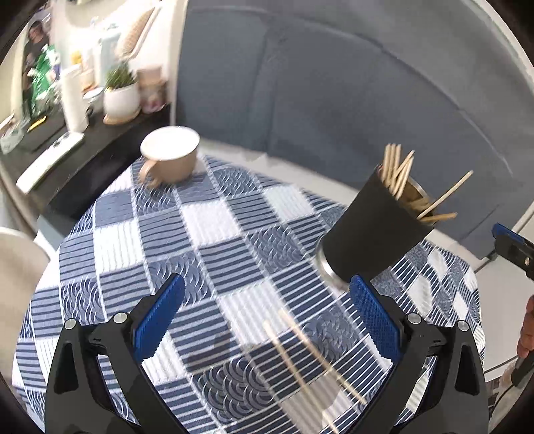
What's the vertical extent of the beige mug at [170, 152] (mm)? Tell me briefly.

It stands 68 mm high.

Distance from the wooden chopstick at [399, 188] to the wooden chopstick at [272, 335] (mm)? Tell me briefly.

~254 mm

